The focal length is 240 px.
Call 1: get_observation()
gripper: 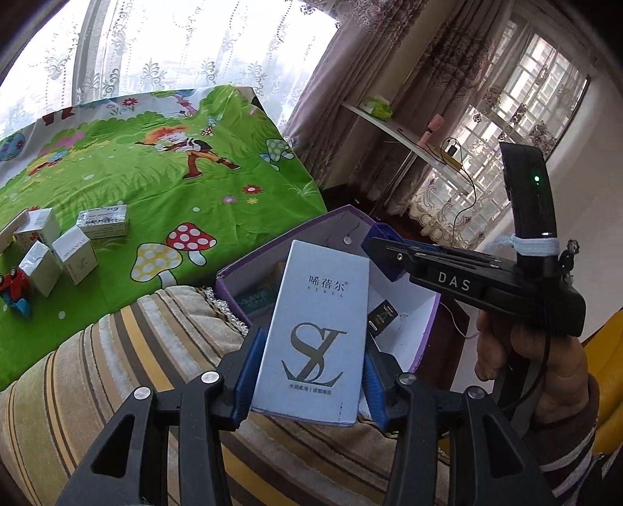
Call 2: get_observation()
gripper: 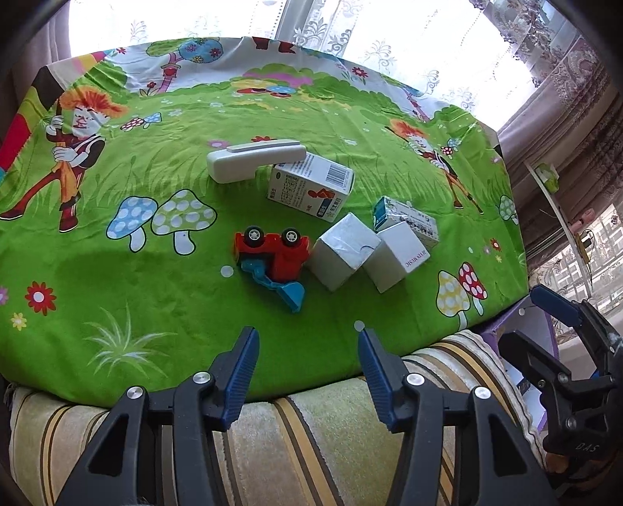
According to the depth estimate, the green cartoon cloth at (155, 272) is 0.156 m from the camera.
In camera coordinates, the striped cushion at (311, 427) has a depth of 0.115 m.
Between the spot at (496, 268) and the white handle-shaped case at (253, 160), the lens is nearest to the white handle-shaped case at (253, 160).
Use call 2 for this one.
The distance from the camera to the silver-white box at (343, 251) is 0.161 m.
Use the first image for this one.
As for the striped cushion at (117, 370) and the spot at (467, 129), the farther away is the spot at (467, 129).
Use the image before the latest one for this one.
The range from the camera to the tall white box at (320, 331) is 0.096 m.
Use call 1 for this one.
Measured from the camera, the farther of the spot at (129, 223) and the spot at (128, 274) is the spot at (129, 223).
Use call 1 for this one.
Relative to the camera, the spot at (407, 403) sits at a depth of 0.066 m.
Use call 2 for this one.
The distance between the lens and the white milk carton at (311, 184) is 0.191 m.
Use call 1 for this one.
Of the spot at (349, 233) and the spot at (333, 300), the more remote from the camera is the spot at (349, 233).
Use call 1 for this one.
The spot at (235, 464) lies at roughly 0.085 m from the camera.
